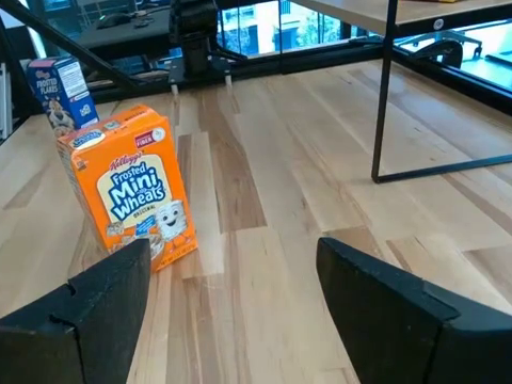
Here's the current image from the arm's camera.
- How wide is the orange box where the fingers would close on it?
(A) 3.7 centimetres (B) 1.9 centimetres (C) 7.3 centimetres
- (C) 7.3 centimetres
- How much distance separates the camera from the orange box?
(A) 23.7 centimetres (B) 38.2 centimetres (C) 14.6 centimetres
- (A) 23.7 centimetres
